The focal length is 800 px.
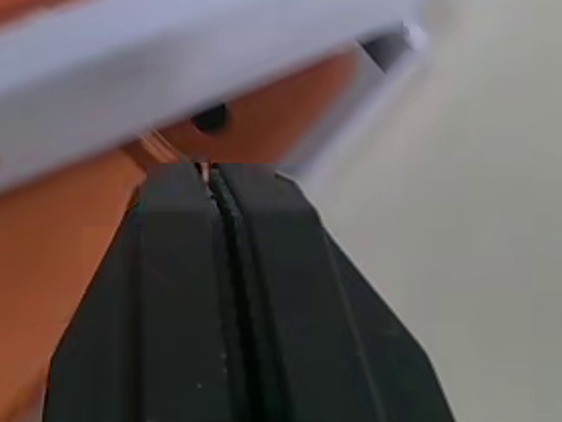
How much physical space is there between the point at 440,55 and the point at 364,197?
3.6cm

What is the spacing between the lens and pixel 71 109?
114 millimetres

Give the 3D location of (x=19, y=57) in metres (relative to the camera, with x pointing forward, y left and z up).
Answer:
(0.105, 0.036, 0.021)

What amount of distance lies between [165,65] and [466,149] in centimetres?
7.8

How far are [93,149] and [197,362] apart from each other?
70 mm

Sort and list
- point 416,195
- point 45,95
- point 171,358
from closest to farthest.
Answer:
point 171,358 → point 45,95 → point 416,195

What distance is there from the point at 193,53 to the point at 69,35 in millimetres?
21

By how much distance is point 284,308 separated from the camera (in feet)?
0.222

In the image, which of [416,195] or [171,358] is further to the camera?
[416,195]

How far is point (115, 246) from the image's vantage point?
0.242ft

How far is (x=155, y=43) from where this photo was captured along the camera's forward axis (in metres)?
0.113

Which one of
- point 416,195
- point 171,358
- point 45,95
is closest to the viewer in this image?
point 171,358

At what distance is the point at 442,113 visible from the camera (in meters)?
0.172

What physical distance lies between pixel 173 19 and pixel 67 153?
28 millimetres

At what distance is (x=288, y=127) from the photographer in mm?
156

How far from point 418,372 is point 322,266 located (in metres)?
0.012

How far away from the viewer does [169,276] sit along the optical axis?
0.068 meters

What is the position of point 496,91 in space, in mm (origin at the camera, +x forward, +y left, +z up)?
(177, -45, 26)

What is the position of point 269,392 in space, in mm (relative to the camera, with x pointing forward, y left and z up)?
(63, 1, -14)

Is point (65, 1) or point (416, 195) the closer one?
point (65, 1)

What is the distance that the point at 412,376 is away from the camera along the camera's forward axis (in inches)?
2.64

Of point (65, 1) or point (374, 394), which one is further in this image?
point (65, 1)

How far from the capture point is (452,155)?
172mm
